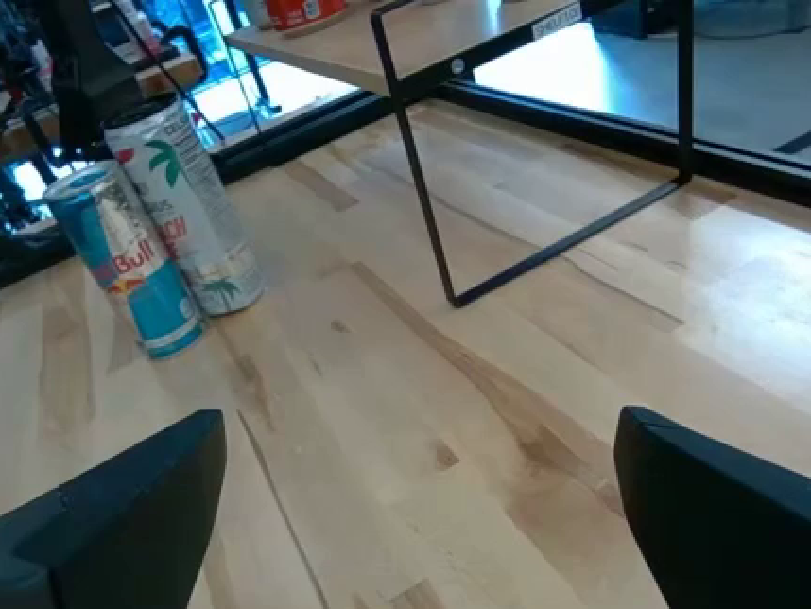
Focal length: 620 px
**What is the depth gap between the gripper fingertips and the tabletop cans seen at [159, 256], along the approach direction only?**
0.335 m.

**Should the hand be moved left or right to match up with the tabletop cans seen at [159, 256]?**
Left.

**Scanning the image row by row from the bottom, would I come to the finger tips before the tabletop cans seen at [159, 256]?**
Yes.

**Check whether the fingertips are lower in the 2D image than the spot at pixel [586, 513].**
No.

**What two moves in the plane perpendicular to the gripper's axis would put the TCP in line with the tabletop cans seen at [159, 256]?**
Left 0.162 m / down 0.041 m.

